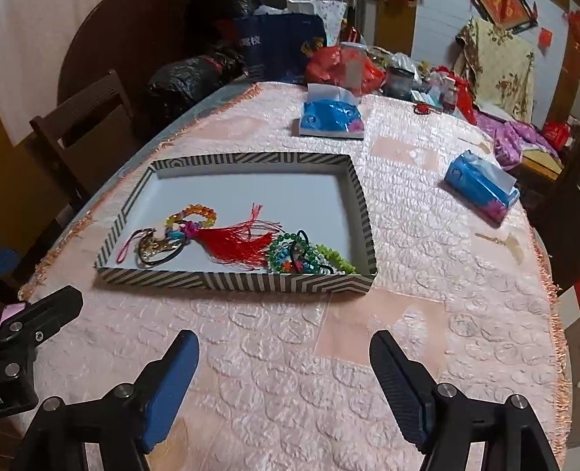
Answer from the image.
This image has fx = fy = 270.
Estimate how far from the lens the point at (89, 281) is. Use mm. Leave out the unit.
297
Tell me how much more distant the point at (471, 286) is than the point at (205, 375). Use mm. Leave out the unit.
66
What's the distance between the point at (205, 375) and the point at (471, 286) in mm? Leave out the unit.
329
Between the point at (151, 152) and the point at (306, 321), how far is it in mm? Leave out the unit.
481
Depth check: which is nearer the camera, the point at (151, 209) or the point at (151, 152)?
point at (151, 209)
